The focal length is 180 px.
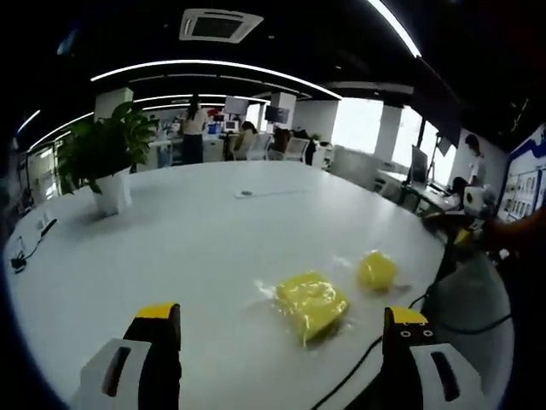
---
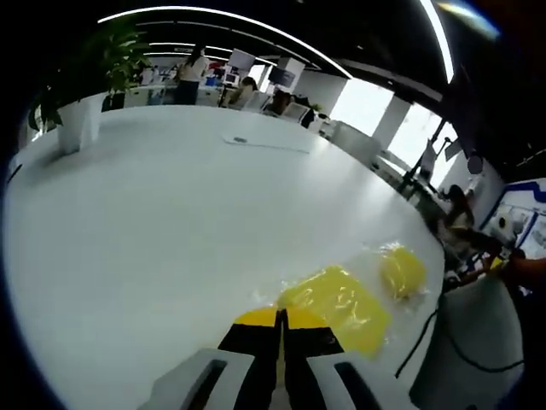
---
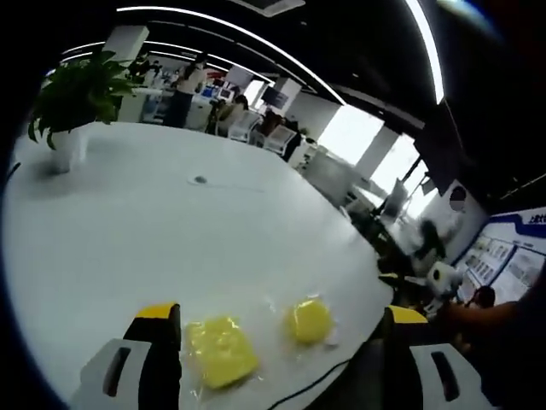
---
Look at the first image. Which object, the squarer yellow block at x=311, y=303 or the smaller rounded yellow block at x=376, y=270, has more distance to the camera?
The more distant is the smaller rounded yellow block.
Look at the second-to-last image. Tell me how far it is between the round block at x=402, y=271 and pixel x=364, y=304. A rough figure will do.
The distance is about 0.1 metres.
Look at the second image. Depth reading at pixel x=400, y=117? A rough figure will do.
About 3.4 metres.
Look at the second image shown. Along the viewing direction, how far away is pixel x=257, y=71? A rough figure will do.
Roughly 4.7 metres.
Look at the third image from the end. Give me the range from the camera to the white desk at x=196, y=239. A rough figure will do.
Somewhere near 0.4 metres.
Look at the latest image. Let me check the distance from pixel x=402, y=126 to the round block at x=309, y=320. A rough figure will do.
Roughly 5.0 metres in a straight line.
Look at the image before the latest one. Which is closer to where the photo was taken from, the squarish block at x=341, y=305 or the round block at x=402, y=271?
Should be the squarish block.
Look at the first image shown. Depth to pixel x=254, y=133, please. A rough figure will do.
The depth is 2.7 metres.
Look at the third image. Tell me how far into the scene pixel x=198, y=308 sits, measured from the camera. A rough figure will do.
Roughly 0.2 metres from the viewpoint.
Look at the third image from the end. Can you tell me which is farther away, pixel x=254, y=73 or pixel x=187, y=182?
Looks like pixel x=254, y=73.
